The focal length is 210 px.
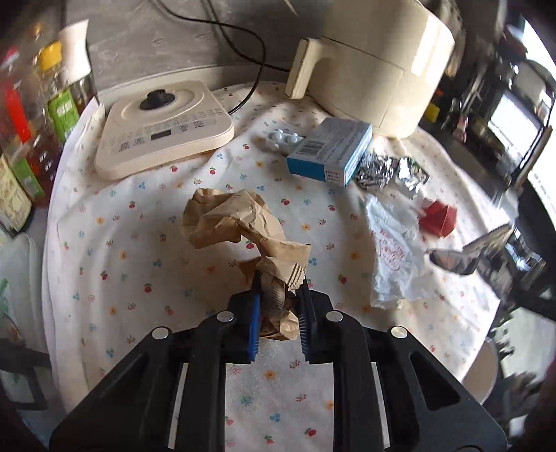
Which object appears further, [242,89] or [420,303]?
[242,89]

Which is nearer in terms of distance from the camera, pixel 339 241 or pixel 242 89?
pixel 339 241

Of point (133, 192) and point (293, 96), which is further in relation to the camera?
point (293, 96)

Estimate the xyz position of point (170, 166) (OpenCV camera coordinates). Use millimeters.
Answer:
(-111, -58, 196)

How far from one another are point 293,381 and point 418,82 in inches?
15.76

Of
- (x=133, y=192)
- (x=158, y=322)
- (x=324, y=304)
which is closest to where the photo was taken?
(x=324, y=304)

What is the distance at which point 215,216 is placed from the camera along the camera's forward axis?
10.8 cm

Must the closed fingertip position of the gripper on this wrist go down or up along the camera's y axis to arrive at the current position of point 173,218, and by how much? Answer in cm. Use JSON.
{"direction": "up", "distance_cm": 3.8}

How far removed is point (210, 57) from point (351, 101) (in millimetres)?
270

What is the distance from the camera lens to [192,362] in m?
0.052

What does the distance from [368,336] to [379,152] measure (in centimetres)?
29.5

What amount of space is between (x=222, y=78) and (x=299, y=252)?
382mm

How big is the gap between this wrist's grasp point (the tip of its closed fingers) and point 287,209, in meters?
0.081

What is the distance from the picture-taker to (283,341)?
12.9cm

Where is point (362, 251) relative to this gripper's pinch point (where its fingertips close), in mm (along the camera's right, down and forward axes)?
(76, -9, 49)

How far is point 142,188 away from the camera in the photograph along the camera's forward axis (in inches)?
6.98

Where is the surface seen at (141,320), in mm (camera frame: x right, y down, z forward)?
(-97, 70, 118)

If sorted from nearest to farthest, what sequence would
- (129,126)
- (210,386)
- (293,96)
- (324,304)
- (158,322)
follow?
(210,386)
(324,304)
(158,322)
(129,126)
(293,96)

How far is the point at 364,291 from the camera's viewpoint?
0.159m

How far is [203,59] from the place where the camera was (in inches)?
11.57

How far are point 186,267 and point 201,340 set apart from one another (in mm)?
96

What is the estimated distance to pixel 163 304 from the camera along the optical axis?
130 mm

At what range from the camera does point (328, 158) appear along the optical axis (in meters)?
0.195

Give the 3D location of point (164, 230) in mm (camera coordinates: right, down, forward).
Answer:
(-95, 7, 162)

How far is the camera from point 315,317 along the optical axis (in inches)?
3.11

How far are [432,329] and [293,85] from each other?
36.7cm

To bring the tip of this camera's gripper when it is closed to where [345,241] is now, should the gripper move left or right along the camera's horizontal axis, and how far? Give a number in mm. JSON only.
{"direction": "right", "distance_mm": 62}
